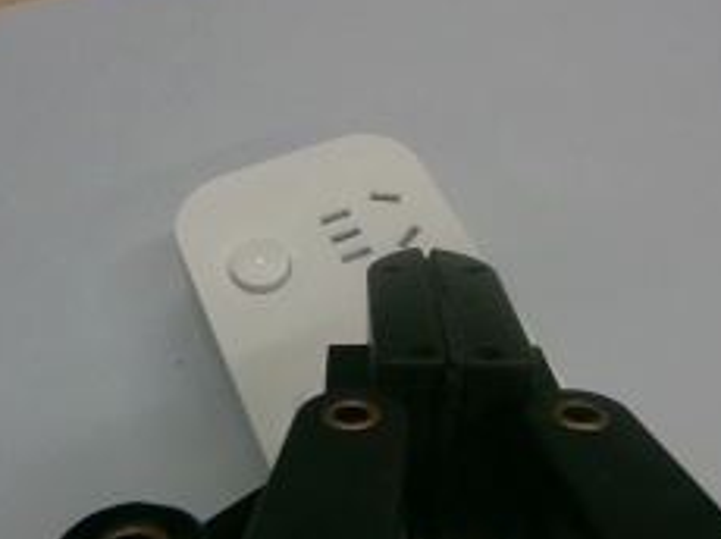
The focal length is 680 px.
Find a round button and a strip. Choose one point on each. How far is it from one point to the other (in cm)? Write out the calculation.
Round button: pixel (258, 261), depth: about 16.6 cm
Strip: pixel (286, 224), depth: about 17.5 cm
Offset in the image plane: about 1.2 cm
Depth offset = 17.5 - 16.6 = 0.9 cm
Straight-line distance = sqrt(offset in the image plane^2 + depth offset^2) = sqrt(1.2^2 + 0.9^2) = 1.5 cm
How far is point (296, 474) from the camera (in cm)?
6.6
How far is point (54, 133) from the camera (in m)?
0.23
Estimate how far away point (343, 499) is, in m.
0.06
